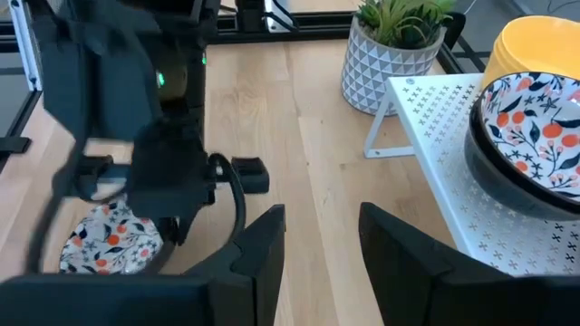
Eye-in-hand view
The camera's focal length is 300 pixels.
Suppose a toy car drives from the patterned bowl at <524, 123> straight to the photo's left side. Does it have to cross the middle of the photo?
Yes.
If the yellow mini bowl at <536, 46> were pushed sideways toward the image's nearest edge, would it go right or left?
Right.
